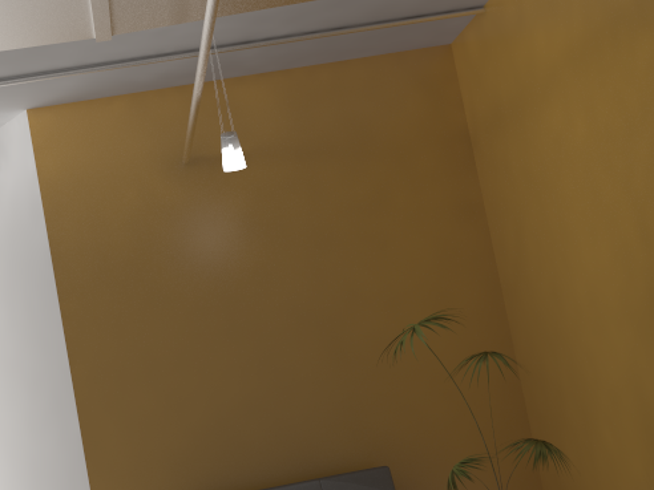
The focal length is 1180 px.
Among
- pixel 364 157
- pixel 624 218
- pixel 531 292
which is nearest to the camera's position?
pixel 624 218

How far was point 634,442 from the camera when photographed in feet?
28.5

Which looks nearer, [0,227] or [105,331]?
[105,331]

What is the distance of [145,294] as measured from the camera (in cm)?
1058

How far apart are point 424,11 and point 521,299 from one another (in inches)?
106

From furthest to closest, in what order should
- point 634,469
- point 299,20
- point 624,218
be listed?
point 299,20
point 634,469
point 624,218

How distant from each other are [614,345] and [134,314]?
4235mm

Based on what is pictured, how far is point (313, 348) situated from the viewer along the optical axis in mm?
10755

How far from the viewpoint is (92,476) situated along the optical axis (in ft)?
33.8

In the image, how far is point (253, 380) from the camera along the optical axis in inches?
418

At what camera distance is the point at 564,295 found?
9563 mm

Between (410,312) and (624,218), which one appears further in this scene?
(410,312)

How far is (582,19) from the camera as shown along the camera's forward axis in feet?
27.3

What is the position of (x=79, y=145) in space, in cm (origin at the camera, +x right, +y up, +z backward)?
(-226, 91, -1066)

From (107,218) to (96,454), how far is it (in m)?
2.12

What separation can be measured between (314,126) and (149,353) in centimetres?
260

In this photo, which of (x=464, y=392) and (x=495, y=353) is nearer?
(x=495, y=353)

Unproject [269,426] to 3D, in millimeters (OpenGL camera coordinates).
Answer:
(-524, -1642, -10603)

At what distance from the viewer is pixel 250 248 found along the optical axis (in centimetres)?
1078

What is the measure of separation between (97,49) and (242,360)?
3117mm

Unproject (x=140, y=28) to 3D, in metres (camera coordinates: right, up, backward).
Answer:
(-1.18, 1.36, -7.38)

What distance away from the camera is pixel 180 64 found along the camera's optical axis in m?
10.2

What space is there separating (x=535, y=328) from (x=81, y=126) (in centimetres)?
445
